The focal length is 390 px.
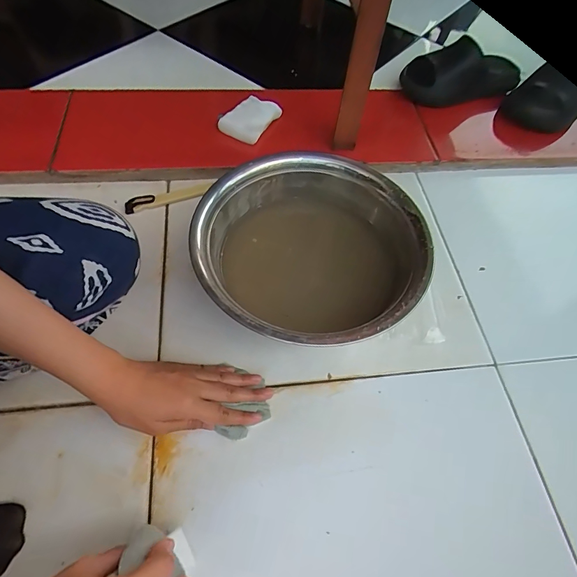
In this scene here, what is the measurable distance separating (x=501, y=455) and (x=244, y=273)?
0.367m

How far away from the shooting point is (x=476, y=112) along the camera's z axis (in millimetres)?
780

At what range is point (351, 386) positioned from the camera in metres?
0.450

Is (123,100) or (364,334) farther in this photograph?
(123,100)

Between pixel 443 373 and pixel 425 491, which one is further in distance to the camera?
pixel 443 373

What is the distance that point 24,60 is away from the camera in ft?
2.891

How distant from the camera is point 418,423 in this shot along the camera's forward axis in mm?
429

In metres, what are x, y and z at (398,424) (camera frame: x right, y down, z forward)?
(0.121, 0.149, 0.430)

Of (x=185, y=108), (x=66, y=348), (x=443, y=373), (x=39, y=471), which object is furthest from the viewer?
(x=185, y=108)

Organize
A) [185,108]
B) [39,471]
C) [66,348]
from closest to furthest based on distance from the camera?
[66,348] < [39,471] < [185,108]

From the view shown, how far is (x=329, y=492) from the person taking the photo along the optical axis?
0.391m

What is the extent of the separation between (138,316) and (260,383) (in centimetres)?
16.8

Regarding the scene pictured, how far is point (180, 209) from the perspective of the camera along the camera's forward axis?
22.66 inches

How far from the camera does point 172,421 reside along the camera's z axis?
0.380 meters

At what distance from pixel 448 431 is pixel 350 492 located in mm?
126

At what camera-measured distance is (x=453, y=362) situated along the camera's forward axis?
47.3 centimetres

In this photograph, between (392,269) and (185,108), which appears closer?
(392,269)

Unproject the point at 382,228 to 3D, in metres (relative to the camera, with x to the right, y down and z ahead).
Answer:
(0.120, -0.077, 0.499)

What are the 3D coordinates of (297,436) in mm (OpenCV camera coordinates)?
(9, 158, 417)

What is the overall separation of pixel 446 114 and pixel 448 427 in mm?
606

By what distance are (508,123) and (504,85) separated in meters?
0.082

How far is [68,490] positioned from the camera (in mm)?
373

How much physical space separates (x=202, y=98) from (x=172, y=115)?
0.069 m
